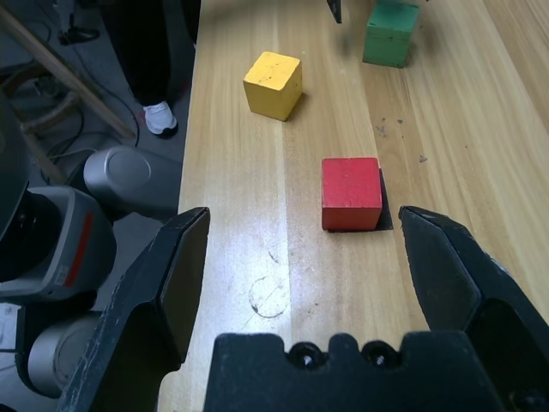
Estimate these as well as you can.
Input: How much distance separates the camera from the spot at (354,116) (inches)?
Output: About 12.2in from the camera.
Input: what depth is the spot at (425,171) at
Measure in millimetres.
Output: It's 274mm away.
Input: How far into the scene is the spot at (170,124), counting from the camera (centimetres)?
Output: 133.6cm from the camera.
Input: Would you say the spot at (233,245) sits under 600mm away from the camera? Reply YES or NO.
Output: YES
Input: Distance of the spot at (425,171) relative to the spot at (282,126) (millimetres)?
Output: roughly 130mm
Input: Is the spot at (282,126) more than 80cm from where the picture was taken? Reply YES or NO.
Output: NO
